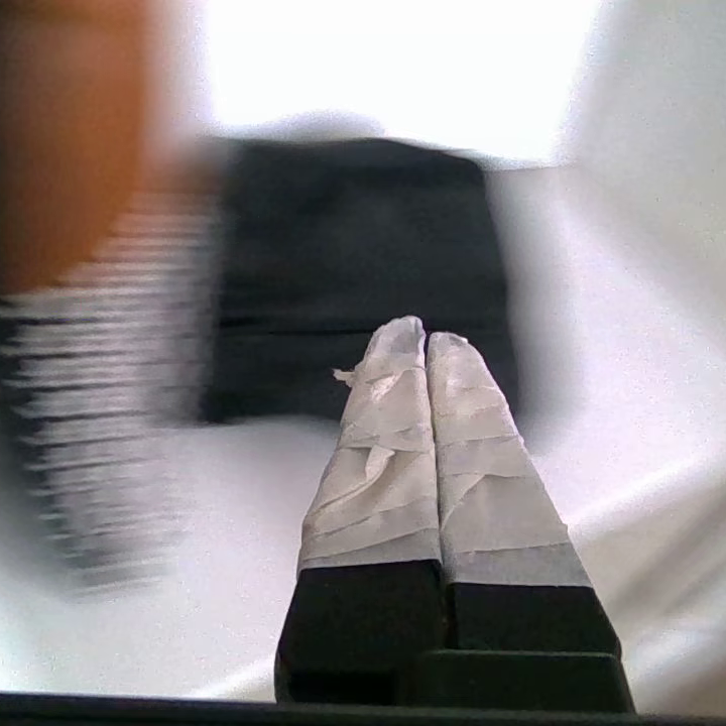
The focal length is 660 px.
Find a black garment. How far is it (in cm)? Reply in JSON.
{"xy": [362, 240], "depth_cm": 56.6}
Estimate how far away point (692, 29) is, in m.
0.682
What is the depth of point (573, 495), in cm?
54.5
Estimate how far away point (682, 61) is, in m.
0.702
